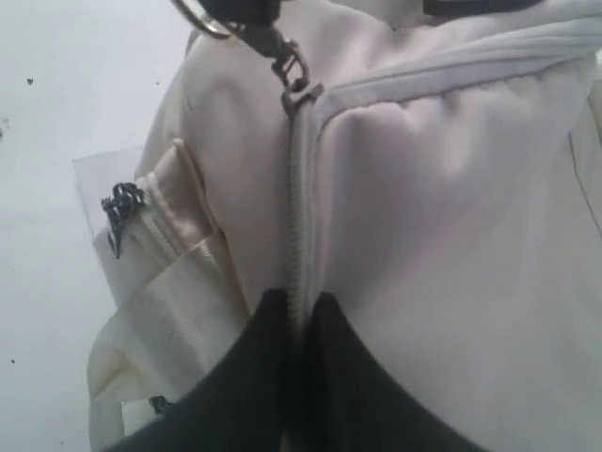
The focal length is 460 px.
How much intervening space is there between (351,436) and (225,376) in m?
0.025

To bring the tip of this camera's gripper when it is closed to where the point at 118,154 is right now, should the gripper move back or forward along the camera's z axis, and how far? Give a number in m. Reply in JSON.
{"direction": "forward", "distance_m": 0.195}

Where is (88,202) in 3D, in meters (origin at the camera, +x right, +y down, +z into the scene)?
(-0.136, -0.002, 0.300)

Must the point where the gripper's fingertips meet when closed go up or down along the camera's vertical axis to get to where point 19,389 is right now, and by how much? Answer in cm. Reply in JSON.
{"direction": "down", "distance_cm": 6.8}

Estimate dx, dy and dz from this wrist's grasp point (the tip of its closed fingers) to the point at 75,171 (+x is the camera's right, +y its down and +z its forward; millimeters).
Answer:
(-146, -54, 186)

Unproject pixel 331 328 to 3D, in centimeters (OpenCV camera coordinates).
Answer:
(0.7, 2.5, 9.6)

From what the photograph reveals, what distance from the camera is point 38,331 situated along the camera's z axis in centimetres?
26.8

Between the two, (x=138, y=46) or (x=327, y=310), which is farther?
(x=138, y=46)

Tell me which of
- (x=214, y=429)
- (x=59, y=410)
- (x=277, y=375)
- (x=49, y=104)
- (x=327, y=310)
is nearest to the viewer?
(x=214, y=429)

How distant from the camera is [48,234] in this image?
28.9cm

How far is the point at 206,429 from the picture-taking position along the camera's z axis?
0.062 m

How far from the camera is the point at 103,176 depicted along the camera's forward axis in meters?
0.308

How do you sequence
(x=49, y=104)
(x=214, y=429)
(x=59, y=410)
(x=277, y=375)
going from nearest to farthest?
(x=214, y=429)
(x=277, y=375)
(x=59, y=410)
(x=49, y=104)

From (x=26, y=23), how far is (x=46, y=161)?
0.378ft

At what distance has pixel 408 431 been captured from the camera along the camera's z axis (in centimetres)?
6.4

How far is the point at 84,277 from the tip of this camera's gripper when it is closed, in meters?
0.208

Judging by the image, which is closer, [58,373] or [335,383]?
[335,383]

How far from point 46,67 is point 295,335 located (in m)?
0.318

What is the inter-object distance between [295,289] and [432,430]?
48mm

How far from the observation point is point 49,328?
269 mm

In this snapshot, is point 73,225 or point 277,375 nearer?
point 277,375

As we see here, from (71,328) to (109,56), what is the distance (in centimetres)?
19.4

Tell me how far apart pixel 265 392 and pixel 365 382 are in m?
0.017

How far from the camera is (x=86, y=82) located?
33.2 cm

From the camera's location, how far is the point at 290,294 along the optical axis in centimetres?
10.7

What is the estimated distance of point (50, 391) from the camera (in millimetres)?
258

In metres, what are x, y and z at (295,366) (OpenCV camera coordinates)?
(-0.001, 0.034, 0.099)
